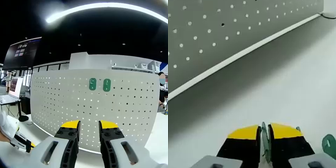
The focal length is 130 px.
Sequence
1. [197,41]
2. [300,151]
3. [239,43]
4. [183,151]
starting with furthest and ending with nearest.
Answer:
[239,43] > [197,41] > [183,151] > [300,151]

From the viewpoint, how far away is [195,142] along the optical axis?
14.6 centimetres

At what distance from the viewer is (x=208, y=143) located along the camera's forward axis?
144 mm

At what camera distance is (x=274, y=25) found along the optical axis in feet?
0.874

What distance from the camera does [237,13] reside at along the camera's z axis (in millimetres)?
202

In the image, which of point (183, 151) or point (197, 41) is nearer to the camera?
point (183, 151)

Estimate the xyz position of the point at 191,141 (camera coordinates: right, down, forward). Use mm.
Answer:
(-80, 79, 147)

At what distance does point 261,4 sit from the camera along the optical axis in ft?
0.714

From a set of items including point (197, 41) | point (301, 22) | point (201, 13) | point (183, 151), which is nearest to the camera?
point (183, 151)

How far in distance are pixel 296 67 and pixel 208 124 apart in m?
0.163

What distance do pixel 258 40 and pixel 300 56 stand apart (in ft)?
0.311

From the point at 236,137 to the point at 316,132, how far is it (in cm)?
9.2

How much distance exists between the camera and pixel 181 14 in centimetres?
15.0

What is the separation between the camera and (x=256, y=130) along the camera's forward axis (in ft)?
0.326

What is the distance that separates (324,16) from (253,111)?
1.299 feet

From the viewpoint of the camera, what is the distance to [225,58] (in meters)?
0.239

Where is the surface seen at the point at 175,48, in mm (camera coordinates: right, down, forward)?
(-121, -50, 173)

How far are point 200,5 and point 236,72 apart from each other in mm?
129

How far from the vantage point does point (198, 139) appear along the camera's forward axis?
14.9 centimetres

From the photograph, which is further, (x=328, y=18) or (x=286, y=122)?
(x=328, y=18)

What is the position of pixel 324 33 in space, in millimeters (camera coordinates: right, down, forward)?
(179, -121, 269)

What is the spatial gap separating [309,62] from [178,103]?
238 millimetres

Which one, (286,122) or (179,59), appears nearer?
(286,122)
